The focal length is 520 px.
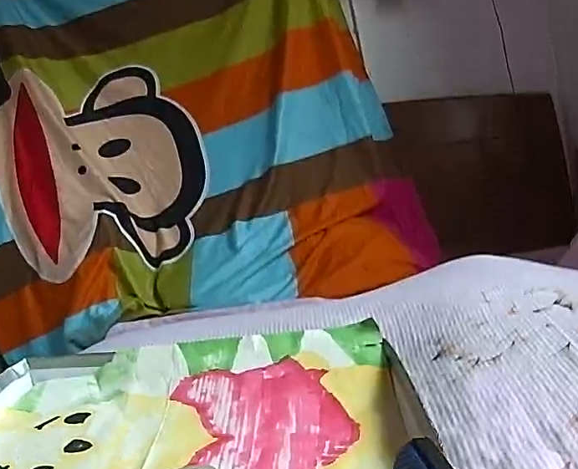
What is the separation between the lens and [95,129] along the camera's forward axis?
1.501 m

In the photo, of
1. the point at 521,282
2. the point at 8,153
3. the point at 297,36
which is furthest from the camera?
the point at 297,36

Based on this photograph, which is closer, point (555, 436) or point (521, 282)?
point (555, 436)

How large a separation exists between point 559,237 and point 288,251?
0.959 metres

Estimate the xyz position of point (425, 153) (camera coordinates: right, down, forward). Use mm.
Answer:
(447, -267, 1621)

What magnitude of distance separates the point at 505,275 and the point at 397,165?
1.123 meters

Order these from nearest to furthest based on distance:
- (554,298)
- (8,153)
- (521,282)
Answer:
1. (554,298)
2. (521,282)
3. (8,153)

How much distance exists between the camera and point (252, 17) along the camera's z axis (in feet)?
5.255

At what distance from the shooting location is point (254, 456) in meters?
0.321

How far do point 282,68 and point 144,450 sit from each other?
54.24 inches

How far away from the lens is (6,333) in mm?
1285

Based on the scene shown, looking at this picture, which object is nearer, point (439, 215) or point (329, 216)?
point (329, 216)

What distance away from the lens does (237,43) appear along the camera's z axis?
1.596m

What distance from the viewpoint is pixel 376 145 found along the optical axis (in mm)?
1533

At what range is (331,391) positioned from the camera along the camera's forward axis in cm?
38.7

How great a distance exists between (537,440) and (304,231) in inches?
44.07

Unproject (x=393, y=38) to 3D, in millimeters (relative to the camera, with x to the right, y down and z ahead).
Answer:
(378, -674, 1659)

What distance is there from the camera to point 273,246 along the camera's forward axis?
1.345 metres

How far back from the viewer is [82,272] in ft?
4.156

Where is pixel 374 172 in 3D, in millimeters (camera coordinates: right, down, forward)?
(253, -183, 1495)

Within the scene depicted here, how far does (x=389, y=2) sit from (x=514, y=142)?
0.626 metres

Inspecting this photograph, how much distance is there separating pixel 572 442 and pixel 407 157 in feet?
4.703

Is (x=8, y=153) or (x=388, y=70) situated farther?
(x=388, y=70)
